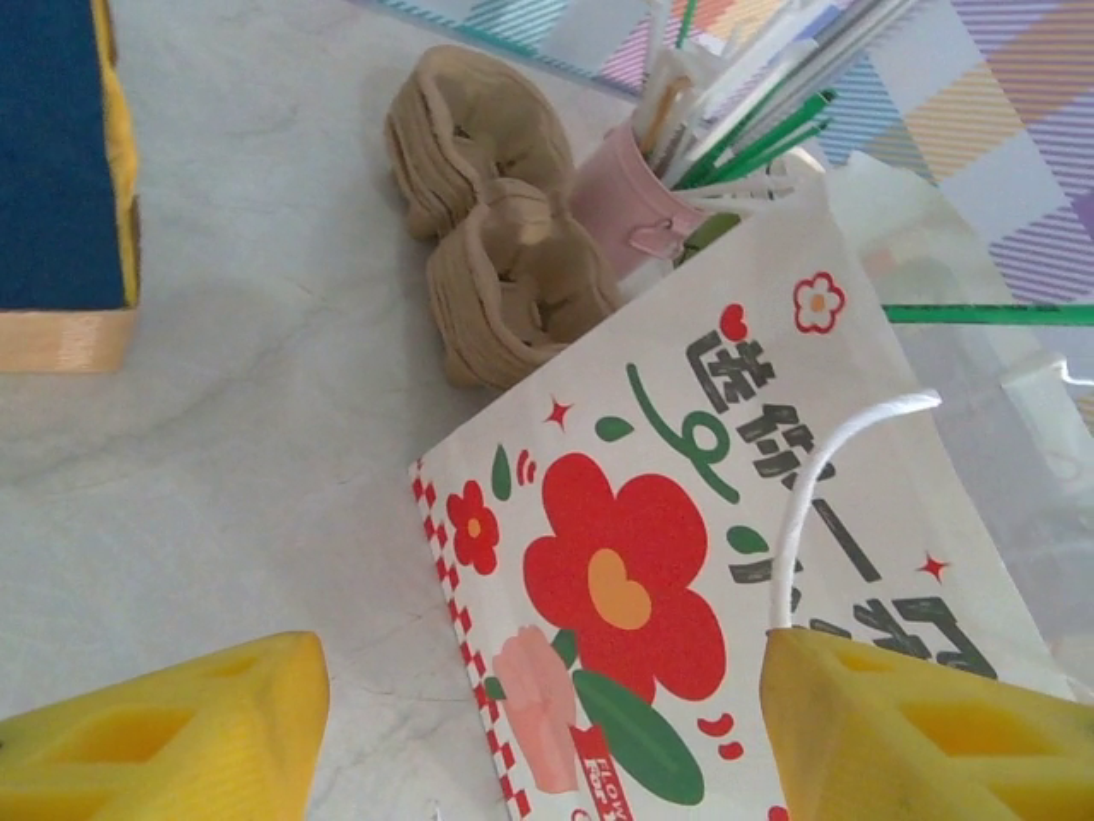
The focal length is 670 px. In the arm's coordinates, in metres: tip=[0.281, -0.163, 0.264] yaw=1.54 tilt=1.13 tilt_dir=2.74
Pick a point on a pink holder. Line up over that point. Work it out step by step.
Pink holder: at (621, 204)
Where the gripper would land: (164, 768)
Gap right in the image ~ 0.184 m
Gap up in the image ~ 0.350 m
Image right, in the arm's axes = (cos(yaw), sin(yaw)) = (cos(1.54), sin(1.54)) = (0.031, 1.000)
Image up, in the arm's axes = (-sin(yaw), cos(yaw)) = (-1.000, 0.031)
Move = gap right * image right + gap up * image up = 0.184 * (0.031, 1.000) + 0.350 * (-1.000, 0.031) = (-0.344, 0.195) m
Target = tip + move = (0.281, -0.163) + (-0.344, 0.195) = (-0.063, 0.032) m
Distance to move = sqrt((-0.344)**2 + 0.195**2) = 0.395 m
Lined up before moving (within 0.02 m)? 0.395 >= 0.02, so no
